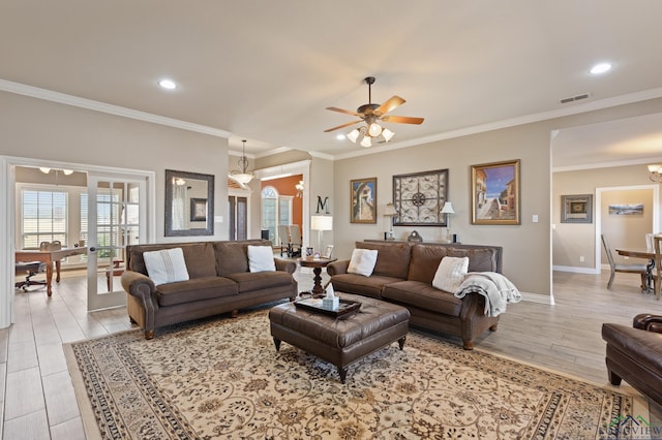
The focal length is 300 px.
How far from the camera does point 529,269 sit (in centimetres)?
477

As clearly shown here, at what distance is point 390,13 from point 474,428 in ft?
9.71

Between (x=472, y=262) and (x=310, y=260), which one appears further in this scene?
(x=310, y=260)

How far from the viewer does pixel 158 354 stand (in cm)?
283

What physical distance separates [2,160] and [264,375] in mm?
3991

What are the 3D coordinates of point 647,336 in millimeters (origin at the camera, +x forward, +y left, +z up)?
(2088, -2176, -801)

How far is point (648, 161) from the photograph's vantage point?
6871 millimetres

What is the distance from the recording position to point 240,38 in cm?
273

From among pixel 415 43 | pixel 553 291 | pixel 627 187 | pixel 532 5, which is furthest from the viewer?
pixel 627 187

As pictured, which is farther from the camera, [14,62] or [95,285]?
[95,285]

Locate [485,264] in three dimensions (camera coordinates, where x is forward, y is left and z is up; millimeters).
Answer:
(3645, -1858, -541)

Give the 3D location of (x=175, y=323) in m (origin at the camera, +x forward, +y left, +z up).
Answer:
(3.61, 1.85, -1.24)

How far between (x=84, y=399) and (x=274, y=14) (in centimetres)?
317

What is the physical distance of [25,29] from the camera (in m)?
2.59

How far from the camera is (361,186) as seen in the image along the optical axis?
7047 mm

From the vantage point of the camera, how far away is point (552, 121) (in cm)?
454

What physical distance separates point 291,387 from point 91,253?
12.0 ft

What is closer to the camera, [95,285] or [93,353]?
[93,353]

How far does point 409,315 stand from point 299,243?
696 cm

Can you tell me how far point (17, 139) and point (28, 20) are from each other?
1916 mm

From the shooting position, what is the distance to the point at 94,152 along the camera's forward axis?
4215 millimetres

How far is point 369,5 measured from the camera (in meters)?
2.29

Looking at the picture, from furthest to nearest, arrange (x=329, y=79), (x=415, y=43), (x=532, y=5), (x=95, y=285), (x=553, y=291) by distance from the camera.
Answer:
1. (x=553, y=291)
2. (x=95, y=285)
3. (x=329, y=79)
4. (x=415, y=43)
5. (x=532, y=5)
